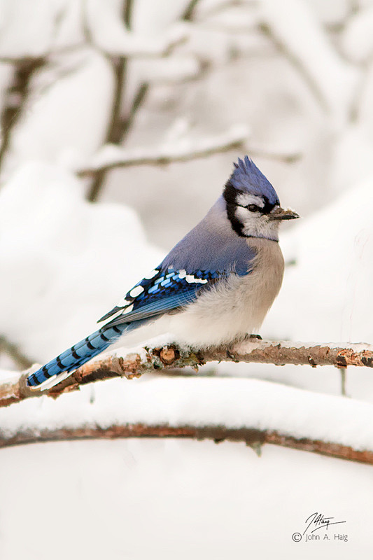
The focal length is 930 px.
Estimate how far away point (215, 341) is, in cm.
69.5
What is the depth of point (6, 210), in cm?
98.1
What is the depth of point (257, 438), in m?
0.719
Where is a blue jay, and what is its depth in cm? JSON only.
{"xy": [199, 279], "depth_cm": 70.5}
